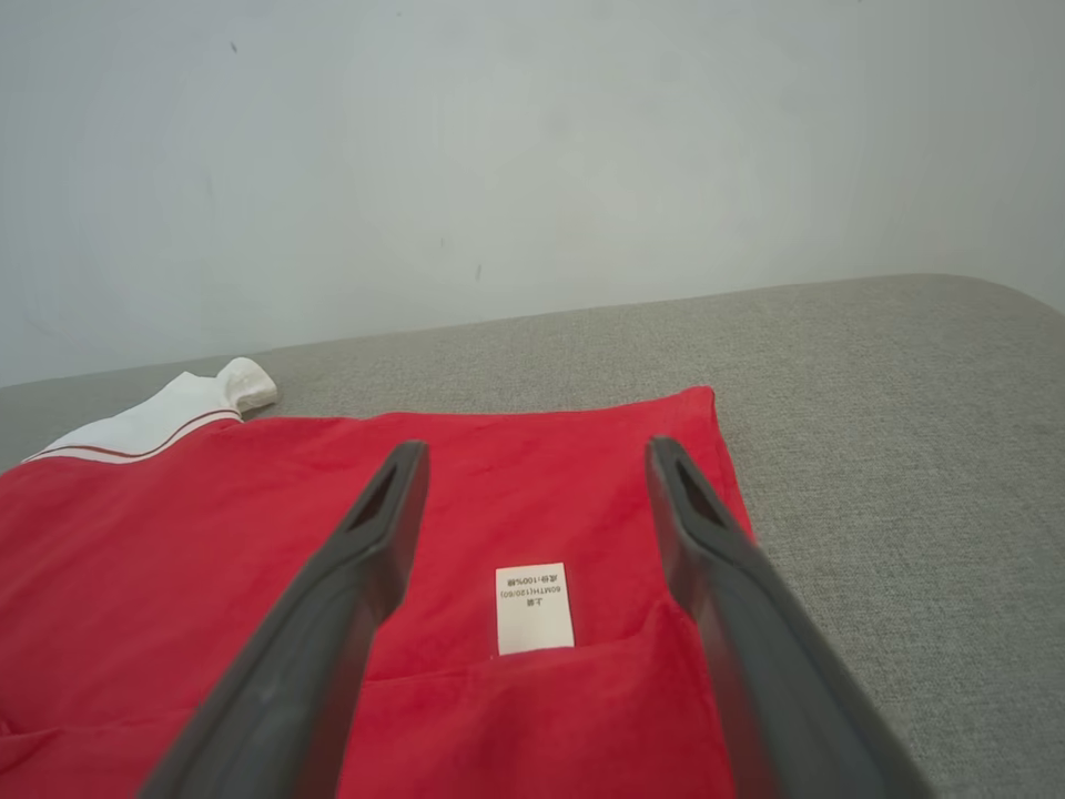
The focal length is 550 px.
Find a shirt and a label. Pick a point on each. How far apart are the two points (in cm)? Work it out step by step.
Shirt: pixel (233, 521), depth ≈ 26.0 cm
Label: pixel (535, 610), depth ≈ 19.5 cm
Gap across the image ≈ 14.8 cm
Depth gap = 26.0 − 19.5 = 6.5 cm
Straight-line distance = √(gap across the image² + depth gap²) = √(14.8² + 6.5²) = 16.2 cm
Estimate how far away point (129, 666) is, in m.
0.202
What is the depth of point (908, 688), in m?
0.161
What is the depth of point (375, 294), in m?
0.610
